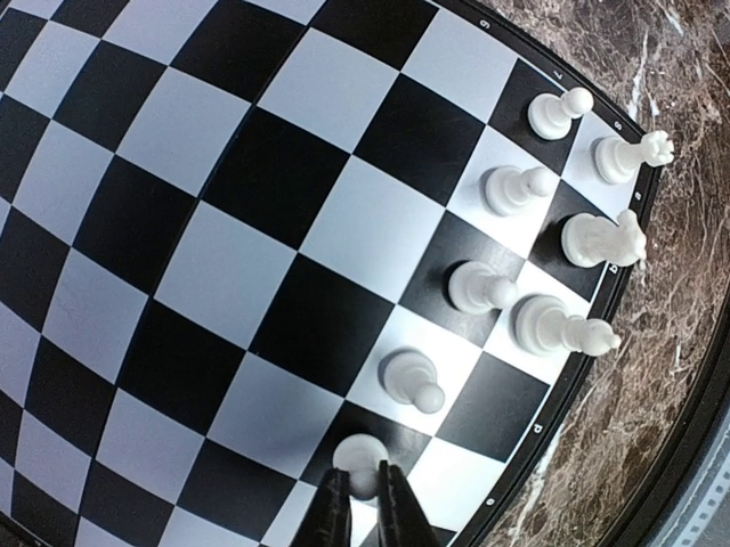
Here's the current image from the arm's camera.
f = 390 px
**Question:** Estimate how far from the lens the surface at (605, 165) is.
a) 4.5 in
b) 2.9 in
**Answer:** a

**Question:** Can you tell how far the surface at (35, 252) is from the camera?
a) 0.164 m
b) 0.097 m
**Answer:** b

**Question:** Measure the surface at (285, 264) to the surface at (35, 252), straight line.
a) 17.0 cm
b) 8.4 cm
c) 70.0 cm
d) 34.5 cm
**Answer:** b

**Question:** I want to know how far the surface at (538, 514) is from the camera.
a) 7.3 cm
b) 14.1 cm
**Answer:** b

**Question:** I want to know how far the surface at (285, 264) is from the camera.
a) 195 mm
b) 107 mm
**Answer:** b

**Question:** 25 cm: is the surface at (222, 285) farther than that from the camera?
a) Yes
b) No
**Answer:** b

